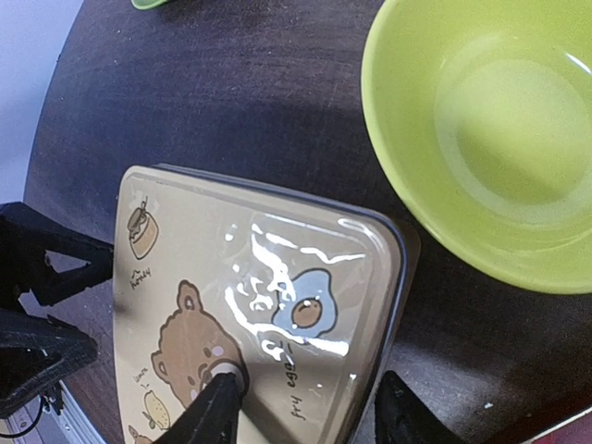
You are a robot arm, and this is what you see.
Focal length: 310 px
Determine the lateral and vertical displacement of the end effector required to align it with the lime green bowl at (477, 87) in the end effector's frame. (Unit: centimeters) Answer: Right by 6.9 cm, up by 9.4 cm
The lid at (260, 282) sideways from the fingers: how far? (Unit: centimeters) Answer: Left by 1.3 cm
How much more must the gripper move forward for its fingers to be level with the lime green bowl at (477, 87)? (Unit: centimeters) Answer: 5.4 cm
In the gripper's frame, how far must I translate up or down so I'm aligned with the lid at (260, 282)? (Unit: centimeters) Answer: Up by 3.7 cm
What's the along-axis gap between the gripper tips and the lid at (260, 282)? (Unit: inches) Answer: 0.4 in
